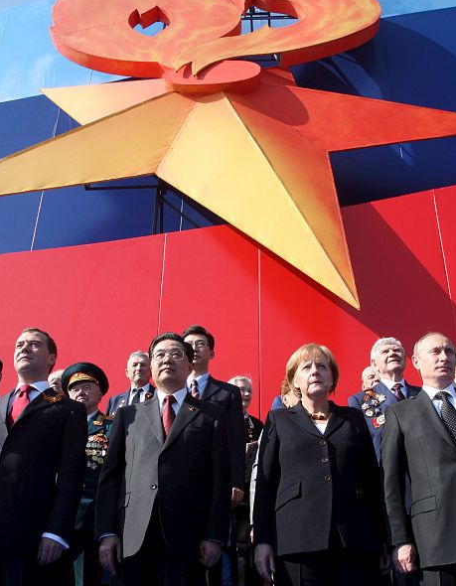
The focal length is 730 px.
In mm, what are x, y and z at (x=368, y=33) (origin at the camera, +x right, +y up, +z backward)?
(1480, 2745, -7529)

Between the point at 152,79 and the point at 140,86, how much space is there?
150mm

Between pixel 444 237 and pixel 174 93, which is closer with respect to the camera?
pixel 444 237

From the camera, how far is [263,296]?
6018mm

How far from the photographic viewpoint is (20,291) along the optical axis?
6.50 m

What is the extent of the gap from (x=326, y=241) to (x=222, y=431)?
264cm

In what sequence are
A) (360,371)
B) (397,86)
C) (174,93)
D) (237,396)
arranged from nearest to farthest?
(237,396) < (360,371) < (174,93) < (397,86)

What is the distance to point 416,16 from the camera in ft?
29.3

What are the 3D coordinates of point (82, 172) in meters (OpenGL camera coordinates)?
(-1.23, 1.02, -6.13)

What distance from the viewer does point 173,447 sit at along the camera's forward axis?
285cm

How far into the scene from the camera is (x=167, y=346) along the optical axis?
10.1 ft

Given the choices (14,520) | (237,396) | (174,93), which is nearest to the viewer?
(14,520)

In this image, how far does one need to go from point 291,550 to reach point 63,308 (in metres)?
4.11

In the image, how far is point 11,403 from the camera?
10.1ft

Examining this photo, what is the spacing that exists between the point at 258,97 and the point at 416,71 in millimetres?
2598

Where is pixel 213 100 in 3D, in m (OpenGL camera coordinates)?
(-0.14, 1.80, -6.74)

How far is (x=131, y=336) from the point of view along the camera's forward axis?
20.0 feet

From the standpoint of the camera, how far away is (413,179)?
7.68 m

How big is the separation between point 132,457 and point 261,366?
9.68 feet

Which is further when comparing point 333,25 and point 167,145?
point 333,25

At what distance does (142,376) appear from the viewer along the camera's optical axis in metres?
4.58

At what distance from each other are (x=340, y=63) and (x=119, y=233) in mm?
3362

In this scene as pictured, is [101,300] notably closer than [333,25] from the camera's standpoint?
Yes
